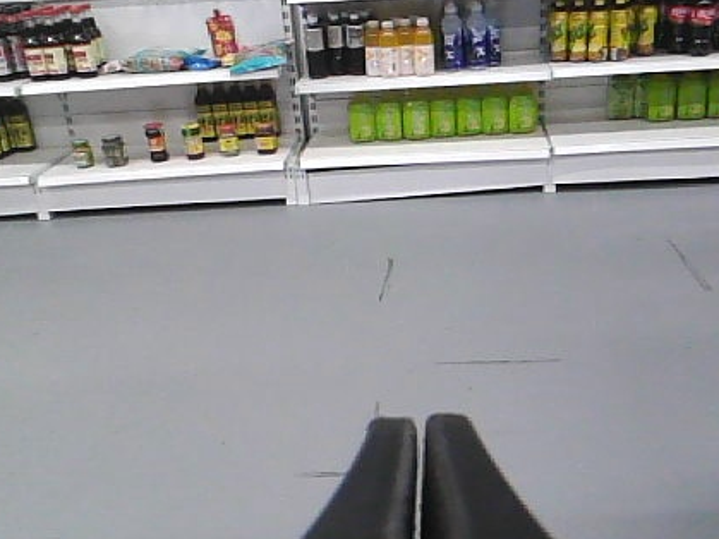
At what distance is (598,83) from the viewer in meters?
3.207

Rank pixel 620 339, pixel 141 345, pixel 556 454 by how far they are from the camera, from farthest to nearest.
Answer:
pixel 141 345 > pixel 620 339 > pixel 556 454

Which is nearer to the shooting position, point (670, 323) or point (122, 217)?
point (670, 323)

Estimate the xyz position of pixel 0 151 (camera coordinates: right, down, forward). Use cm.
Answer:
(-137.6, -45.3, 338.7)

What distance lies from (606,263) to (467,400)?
81.0 centimetres

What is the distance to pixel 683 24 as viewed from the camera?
112.88 inches

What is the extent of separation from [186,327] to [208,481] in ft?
2.265

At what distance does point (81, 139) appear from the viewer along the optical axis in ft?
11.416

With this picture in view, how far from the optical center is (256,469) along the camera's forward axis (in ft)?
5.474

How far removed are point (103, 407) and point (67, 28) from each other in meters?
1.675

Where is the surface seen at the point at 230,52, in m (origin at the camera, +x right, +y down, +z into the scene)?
(-0.478, -0.808, 3.200)

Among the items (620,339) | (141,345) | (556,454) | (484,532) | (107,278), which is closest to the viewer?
(484,532)

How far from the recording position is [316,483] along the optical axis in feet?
5.285

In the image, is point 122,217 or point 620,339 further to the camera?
point 122,217

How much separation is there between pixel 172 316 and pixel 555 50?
162.5 cm

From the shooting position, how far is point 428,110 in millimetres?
3113

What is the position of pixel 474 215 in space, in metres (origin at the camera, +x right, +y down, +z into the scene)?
(0.386, -0.182, 2.848)

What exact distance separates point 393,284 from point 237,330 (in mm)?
460

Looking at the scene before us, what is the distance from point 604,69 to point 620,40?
11.5 cm

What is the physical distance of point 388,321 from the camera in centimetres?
219.4

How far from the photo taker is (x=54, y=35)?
3.058 m

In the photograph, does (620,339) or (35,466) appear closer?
(35,466)

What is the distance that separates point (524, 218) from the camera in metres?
2.776
